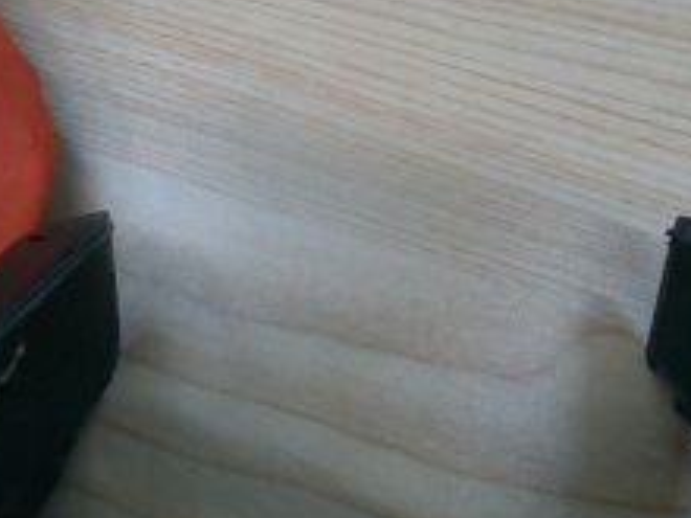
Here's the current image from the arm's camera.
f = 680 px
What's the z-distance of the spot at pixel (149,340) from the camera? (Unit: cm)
around 10.4 centimeters
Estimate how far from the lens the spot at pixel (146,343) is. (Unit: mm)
around 104 millimeters
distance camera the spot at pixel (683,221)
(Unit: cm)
around 8.9 centimeters
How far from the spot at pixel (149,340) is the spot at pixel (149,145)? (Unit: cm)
around 3.6 centimeters
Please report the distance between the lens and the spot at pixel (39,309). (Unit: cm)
around 6.9 centimeters
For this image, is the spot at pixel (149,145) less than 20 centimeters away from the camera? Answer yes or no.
yes
